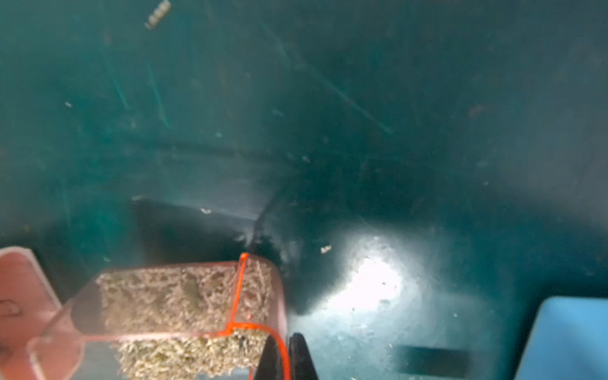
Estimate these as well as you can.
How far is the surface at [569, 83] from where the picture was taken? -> 7.8 cm
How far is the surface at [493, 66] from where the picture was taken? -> 7.7 cm
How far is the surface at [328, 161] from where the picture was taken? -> 8.6 cm
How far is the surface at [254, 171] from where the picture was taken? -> 8.8 cm
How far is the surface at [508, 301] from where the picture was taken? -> 9.9 cm
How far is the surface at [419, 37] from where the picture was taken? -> 7.5 cm
